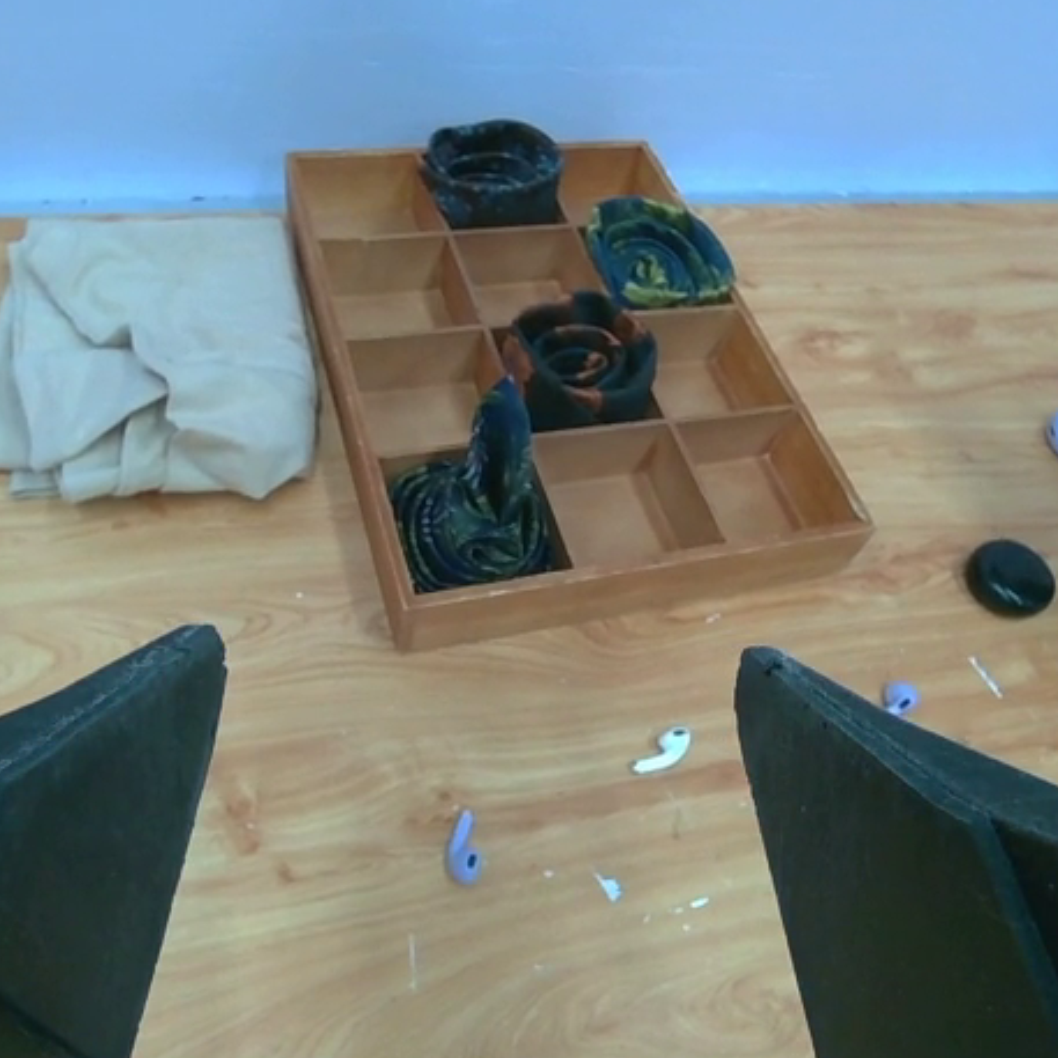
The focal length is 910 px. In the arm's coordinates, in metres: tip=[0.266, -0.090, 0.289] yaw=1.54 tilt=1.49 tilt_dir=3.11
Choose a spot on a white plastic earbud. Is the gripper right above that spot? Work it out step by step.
White plastic earbud: pixel (677, 739)
Going straight down, the gripper lands at: (389, 973)
Offset right in the picture ≈ 0.132 m
Offset up in the picture ≈ 0.111 m
Picture right, in the arm's axes = (cos(yaw), sin(yaw)) = (cos(1.54), sin(1.54)) = (0.031, 1.000)
Picture up, in the arm's axes = (-sin(yaw), cos(yaw)) = (-1.000, 0.031)
Move = offset right × picture right + offset up × picture up = 0.132 × (0.031, 1.000) + 0.111 × (-1.000, 0.031) = (-0.107, 0.135) m
New position = tip + move = (0.266, -0.090) + (-0.107, 0.135) = (0.159, 0.045) m
Length of the move = √((-0.107)² + 0.135²) = 0.172 m
Lined up (within 0.02 m)? 0.172 ≥ 0.02, so no
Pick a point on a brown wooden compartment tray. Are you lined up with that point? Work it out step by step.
Brown wooden compartment tray: pixel (744, 478)
Going straight down, the gripper lands at: (389, 973)
Offset right in the picture ≈ 0.190 m
Offset up in the picture ≈ 0.284 m
Picture right, in the arm's axes = (cos(yaw), sin(yaw)) = (cos(1.54), sin(1.54)) = (0.031, 1.000)
Picture up, in the arm's axes = (-sin(yaw), cos(yaw)) = (-1.000, 0.031)
Move = offset right × picture right + offset up × picture up = 0.190 × (0.031, 1.000) + 0.284 × (-1.000, 0.031) = (-0.278, 0.199) m
New position = tip + move = (0.266, -0.090) + (-0.278, 0.199) = (-0.012, 0.109) m
Length of the move = √((-0.278)² + 0.199²) = 0.342 m
Lined up (within 0.02 m)? 0.342 ≥ 0.02, so no
